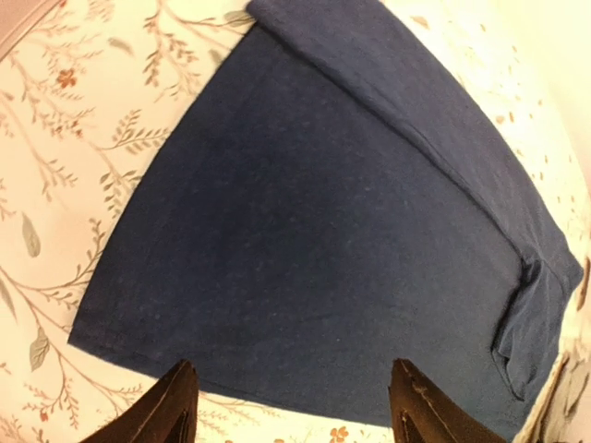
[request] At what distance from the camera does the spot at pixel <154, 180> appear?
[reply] ~16.2 cm
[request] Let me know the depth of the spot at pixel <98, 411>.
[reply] ~14.2 cm
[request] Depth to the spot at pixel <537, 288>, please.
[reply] ~31.2 cm
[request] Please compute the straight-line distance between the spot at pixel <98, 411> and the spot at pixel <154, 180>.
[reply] ~14.7 cm
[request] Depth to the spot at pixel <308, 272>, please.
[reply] ~19.7 cm
